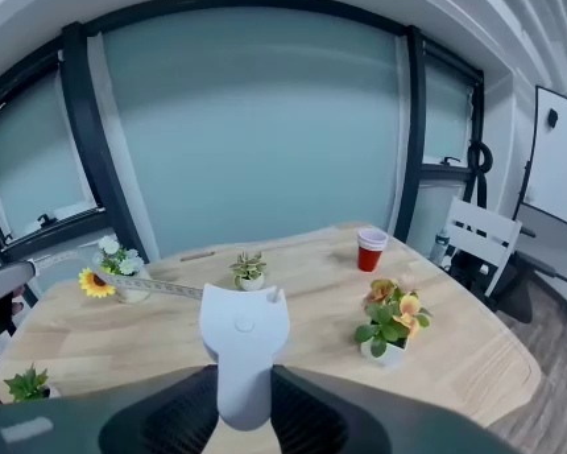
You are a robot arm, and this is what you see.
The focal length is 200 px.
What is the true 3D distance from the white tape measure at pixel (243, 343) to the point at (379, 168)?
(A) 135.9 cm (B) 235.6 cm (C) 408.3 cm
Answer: (A) 135.9 cm
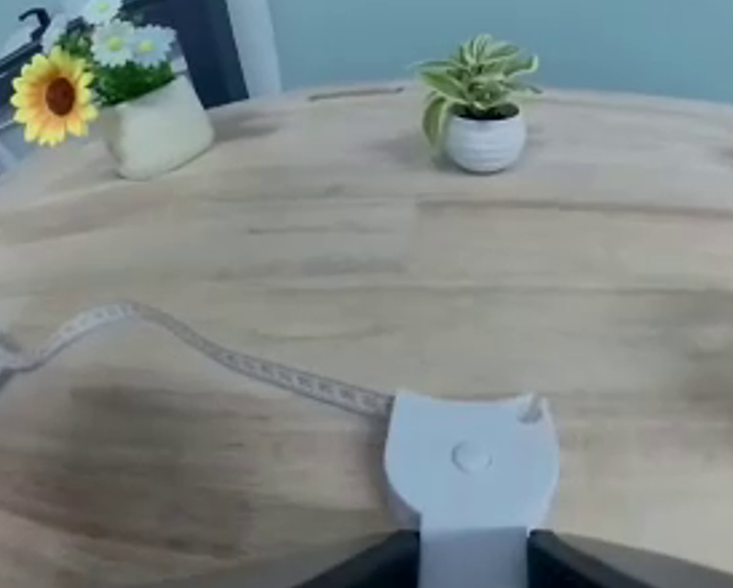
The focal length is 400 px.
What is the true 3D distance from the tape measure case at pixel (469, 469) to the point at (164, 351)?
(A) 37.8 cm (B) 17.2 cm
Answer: (B) 17.2 cm
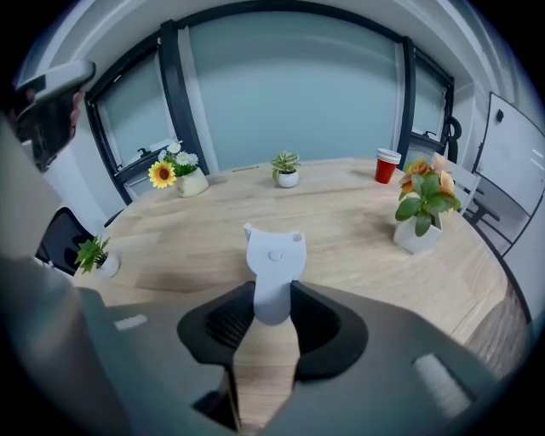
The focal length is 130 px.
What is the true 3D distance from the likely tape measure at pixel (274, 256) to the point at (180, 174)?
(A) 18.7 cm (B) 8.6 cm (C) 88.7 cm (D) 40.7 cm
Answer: (D) 40.7 cm
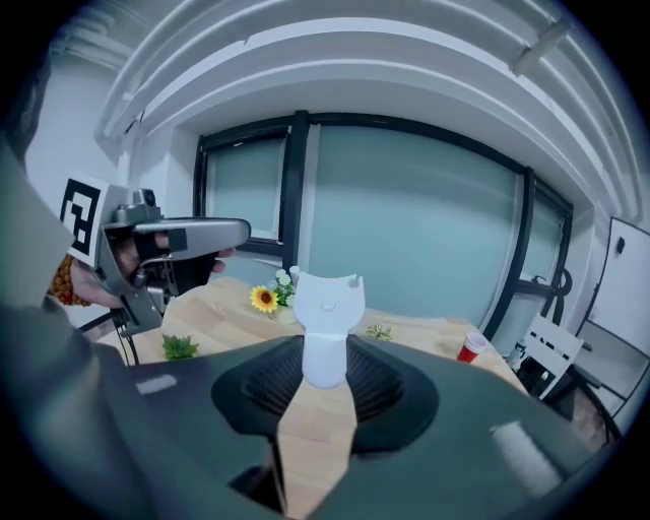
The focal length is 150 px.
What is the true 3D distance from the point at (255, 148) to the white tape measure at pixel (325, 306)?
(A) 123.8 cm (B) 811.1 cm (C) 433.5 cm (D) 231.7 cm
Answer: (A) 123.8 cm
